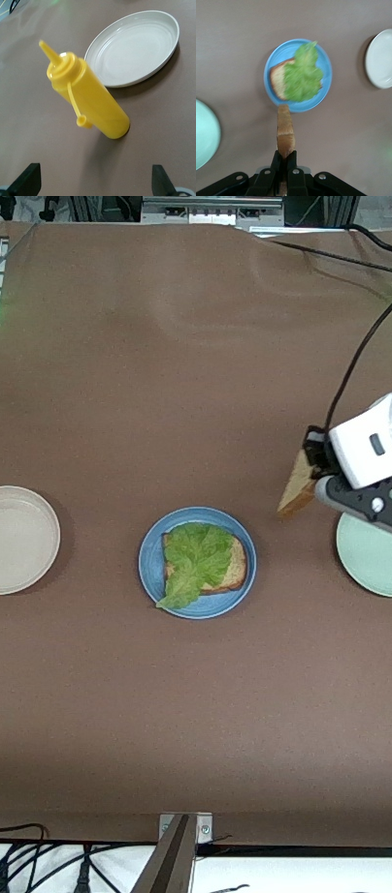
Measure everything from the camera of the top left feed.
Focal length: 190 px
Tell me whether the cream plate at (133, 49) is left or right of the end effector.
Right
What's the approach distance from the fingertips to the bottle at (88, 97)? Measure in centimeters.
~6.2 centimeters
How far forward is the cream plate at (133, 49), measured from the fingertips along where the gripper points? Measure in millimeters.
~244 millimeters
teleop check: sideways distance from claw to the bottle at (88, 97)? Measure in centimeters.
1.4 centimeters left
